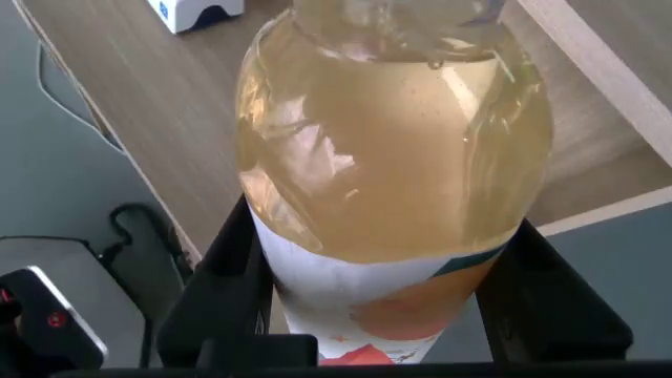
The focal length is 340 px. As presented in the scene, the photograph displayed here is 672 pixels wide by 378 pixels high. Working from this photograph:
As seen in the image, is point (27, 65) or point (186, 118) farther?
point (27, 65)

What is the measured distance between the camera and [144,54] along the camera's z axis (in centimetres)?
43.7

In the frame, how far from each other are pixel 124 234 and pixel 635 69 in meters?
1.11

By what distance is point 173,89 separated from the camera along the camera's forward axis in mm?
429

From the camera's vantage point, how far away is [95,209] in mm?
984

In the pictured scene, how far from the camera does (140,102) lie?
410 millimetres

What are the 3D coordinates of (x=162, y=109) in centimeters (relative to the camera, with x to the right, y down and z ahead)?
(-20.5, -9.7, 41.4)

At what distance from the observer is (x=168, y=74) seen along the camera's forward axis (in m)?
0.44

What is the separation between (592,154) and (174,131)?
1.730 feet

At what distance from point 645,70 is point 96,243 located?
1.15 m

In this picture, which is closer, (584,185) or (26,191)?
(584,185)

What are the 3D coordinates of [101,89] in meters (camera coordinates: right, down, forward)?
(-0.271, -0.118, 0.402)

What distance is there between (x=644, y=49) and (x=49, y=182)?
4.161 ft

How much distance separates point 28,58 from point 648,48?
1.48 m

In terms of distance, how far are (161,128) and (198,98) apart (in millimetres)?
62

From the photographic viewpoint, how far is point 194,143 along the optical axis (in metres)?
0.41

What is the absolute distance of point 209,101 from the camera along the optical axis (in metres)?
0.44

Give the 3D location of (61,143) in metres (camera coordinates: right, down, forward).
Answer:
(-0.816, -0.141, 1.035)

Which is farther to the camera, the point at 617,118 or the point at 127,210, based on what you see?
the point at 127,210

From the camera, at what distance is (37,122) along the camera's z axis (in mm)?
1040

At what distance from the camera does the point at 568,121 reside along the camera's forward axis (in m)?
0.45
